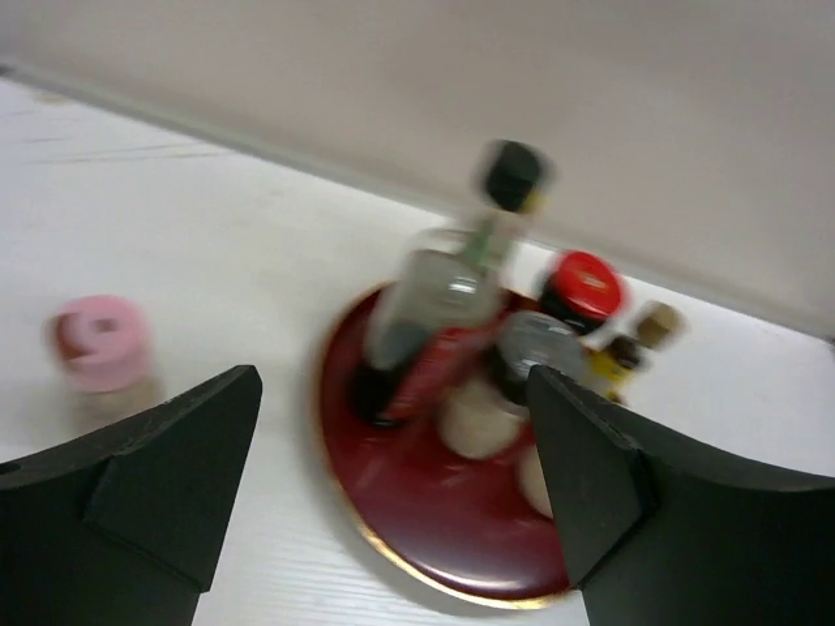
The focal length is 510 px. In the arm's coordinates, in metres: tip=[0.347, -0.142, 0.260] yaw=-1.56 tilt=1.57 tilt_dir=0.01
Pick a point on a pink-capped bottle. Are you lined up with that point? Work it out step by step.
Pink-capped bottle: at (97, 335)
Going straight down, the gripper lands at: (270, 571)
Offset right in the image ≈ -0.124 m
Offset up in the image ≈ 0.085 m
Image right, in the arm's axes = (cos(yaw), sin(yaw)) = (cos(-1.56), sin(-1.56)) = (0.011, -1.000)
Image up, in the arm's axes = (-sin(yaw), cos(yaw)) = (1.000, 0.011)
Move = offset right · image right + offset up · image up = -0.124 · (0.011, -1.000) + 0.085 · (1.000, 0.011) = (0.084, 0.125) m
Goal = tip + move = (0.347, -0.142) + (0.084, 0.125) = (0.431, -0.017) m
Length of the move = √(0.084² + 0.125²) = 0.151 m
Lined up (within 0.02 m)? 0.151 ≥ 0.02, so no
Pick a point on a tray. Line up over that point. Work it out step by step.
Tray: at (450, 518)
Going straight down, the gripper lands at: (270, 571)
Offset right in the image ≈ 0.128 m
Offset up in the image ≈ 0.046 m
Image right, in the arm's axes = (cos(yaw), sin(yaw)) = (cos(-1.56), sin(-1.56)) = (0.011, -1.000)
Image up, in the arm's axes = (-sin(yaw), cos(yaw)) = (1.000, 0.011)
Move = offset right · image right + offset up · image up = 0.128 · (0.011, -1.000) + 0.046 · (1.000, 0.011) = (0.047, -0.127) m
Goal = tip + move = (0.347, -0.142) + (0.047, -0.127) = (0.394, -0.269) m
Length of the move = √(0.047² + (-0.127)²) = 0.135 m
Lined up to begin with (within 0.02 m)? 0.135 ≥ 0.02, so no
